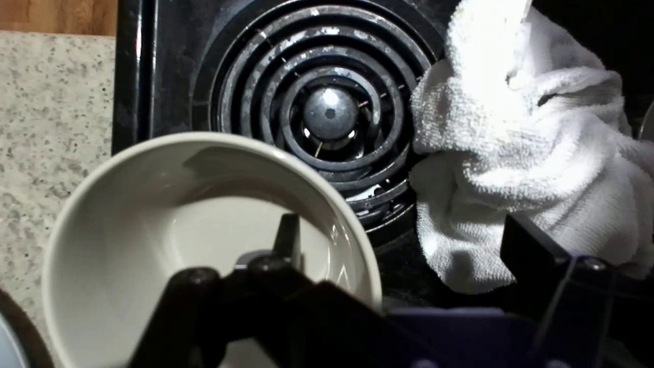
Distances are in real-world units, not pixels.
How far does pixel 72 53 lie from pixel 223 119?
0.489 feet

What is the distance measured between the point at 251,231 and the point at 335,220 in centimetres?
6.5

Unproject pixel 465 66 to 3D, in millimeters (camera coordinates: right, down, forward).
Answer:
(62, -55, 173)

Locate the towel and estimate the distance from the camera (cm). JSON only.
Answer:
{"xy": [532, 143], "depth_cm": 16.0}

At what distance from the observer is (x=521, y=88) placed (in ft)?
0.685

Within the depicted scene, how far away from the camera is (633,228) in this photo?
0.586ft

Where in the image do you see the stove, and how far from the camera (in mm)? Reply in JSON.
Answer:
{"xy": [173, 66], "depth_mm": 253}

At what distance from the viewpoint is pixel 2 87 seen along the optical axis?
28.9 cm

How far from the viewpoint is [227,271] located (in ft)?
0.784

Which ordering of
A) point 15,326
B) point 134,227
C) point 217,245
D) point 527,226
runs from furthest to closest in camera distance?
point 15,326, point 217,245, point 134,227, point 527,226

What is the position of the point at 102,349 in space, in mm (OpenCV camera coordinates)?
(-113, 82, 187)

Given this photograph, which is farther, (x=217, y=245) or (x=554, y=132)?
(x=217, y=245)

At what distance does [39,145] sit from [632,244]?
1.281 ft

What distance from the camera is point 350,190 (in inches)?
9.92

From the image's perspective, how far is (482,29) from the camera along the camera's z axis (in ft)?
0.586

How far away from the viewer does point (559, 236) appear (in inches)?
7.30

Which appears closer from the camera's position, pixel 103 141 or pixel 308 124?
pixel 308 124

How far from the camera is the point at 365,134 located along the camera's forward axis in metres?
0.254

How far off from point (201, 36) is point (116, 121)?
3.10 inches

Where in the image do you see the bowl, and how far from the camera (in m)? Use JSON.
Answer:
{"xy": [123, 240], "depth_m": 0.204}

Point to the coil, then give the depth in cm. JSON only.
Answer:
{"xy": [331, 113], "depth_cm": 25.2}
